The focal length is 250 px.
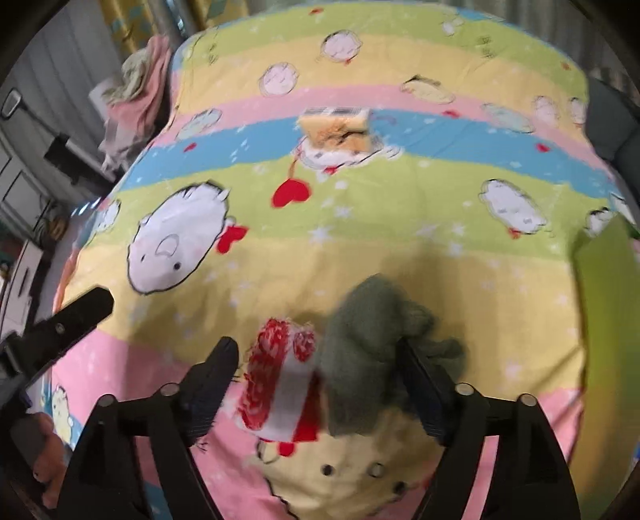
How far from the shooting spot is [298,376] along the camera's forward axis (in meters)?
0.114

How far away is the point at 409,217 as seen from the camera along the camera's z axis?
198 millimetres

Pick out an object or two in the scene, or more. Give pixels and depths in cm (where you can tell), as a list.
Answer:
- small printed tissue pack (335,129): 22.0 cm
- grey-green knitted cloth (368,344)
- red-and-white cloth (276,388): 11.1 cm
- flat green card (604,320)
- bed (400,247): 18.6 cm

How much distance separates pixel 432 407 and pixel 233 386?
0.447 feet

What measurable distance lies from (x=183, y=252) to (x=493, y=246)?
11.58 inches

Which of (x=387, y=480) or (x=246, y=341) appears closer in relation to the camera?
(x=387, y=480)

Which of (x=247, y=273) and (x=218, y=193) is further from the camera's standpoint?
(x=218, y=193)

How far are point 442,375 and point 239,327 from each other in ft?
0.479

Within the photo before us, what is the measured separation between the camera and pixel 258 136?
308 millimetres

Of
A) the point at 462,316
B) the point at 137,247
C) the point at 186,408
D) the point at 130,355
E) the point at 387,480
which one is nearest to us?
the point at 186,408

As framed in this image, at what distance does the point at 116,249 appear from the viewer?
252mm

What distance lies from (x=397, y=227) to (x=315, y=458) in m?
0.184

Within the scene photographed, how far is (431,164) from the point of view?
8.90 inches

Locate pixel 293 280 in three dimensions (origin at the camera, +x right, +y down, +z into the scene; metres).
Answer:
(-0.019, 0.005, 0.188)

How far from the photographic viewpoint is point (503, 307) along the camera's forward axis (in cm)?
14.8

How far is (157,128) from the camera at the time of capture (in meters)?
0.439

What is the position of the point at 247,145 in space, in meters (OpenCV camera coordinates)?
(-0.098, -0.178, 0.300)

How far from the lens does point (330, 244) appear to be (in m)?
0.197
